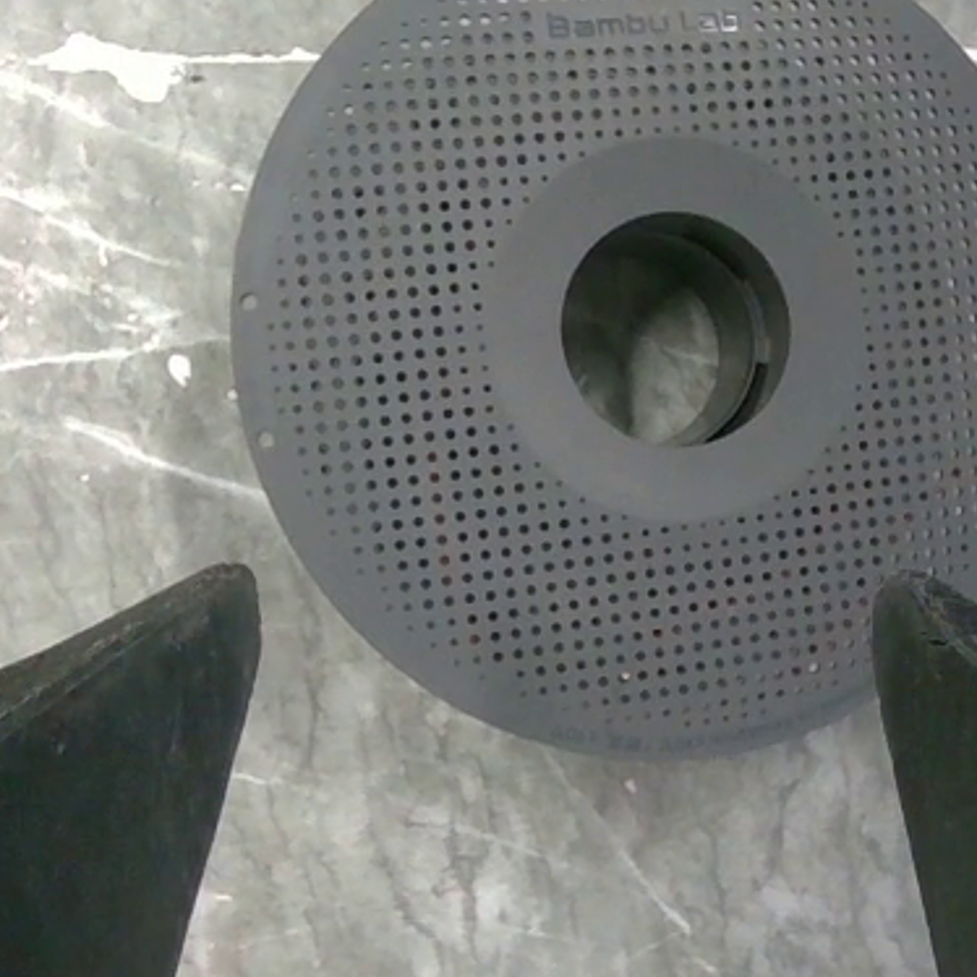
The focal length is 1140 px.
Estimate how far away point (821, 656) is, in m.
0.268
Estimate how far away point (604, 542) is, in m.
0.262
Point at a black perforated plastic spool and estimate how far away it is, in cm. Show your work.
Pixel: (615, 586)
Opposite edges: (337, 602), (957, 49)
Size in the image = √((957 - 337)² + (602 - 49)²) = 831 px
Physical size ≈ 19.6 cm
Distance from the camera = focal length × physical size / size in the image = 1140 × 19.6 / 831 = 26.9 cm
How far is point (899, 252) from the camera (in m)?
0.273
